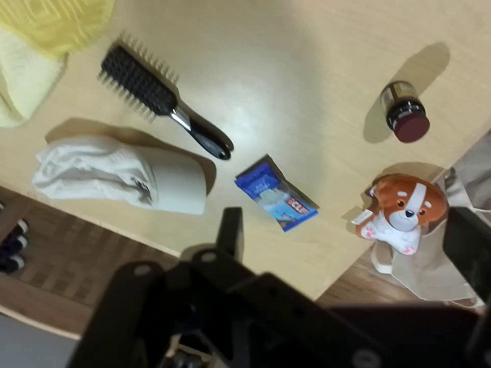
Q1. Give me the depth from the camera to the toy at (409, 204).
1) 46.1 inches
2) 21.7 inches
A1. 2

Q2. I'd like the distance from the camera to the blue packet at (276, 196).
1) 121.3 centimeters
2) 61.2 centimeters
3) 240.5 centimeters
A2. 2

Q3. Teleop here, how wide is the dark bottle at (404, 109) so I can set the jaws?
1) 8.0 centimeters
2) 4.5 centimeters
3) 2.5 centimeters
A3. 2

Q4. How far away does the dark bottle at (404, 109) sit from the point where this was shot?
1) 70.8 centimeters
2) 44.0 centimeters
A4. 2

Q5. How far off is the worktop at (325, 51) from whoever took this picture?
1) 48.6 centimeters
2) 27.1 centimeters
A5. 1

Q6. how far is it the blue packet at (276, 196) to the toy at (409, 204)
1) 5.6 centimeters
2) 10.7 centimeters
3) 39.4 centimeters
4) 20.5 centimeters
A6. 4

